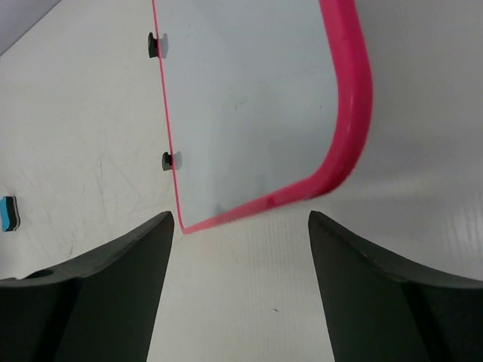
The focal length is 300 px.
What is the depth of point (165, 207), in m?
0.366
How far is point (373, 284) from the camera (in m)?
0.077
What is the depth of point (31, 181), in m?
0.584
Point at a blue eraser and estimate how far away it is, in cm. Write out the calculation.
Pixel: (9, 210)
Edge pixels: (6, 196), (12, 231)
Span in the image = sqrt((12 - 6)^2 + (231 - 196)^2) = 36 px
Physical span ≈ 7.4 cm
Depth = focal length * physical span / span in the image = 300 * 7.4 / 36 = 61.7 cm
